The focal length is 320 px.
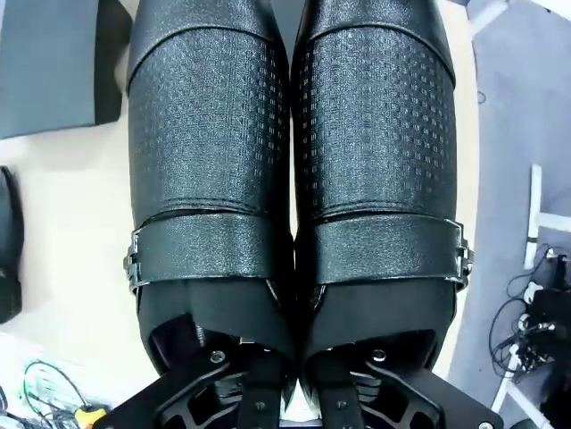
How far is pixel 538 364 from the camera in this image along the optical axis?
112.9cm

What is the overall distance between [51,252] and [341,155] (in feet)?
1.67

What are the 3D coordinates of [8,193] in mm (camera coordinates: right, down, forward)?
(-452, -44, 386)

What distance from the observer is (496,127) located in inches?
44.92

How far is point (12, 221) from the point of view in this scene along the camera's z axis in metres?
0.40

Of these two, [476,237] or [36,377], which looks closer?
[36,377]

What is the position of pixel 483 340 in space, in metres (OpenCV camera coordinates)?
(0.912, 0.552, 1.238)

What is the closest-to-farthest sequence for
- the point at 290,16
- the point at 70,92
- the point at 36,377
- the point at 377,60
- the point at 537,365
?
the point at 377,60, the point at 290,16, the point at 70,92, the point at 36,377, the point at 537,365

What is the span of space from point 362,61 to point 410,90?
20 mm

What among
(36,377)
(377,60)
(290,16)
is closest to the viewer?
(377,60)

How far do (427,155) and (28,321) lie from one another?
651 mm

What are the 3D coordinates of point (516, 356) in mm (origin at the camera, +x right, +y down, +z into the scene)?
(1098, 645, 1174)

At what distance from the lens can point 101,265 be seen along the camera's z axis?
416 mm

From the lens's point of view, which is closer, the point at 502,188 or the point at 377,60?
the point at 377,60

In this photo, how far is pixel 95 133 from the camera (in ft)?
1.31

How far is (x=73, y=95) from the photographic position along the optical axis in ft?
1.07

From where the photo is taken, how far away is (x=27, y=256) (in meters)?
0.42

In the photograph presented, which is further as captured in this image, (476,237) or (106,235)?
(476,237)

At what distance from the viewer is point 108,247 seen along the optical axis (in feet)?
1.35

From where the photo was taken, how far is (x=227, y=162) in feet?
0.34

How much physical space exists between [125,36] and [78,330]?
0.46m

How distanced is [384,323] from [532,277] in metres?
1.57

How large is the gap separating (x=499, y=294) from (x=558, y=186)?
0.60m
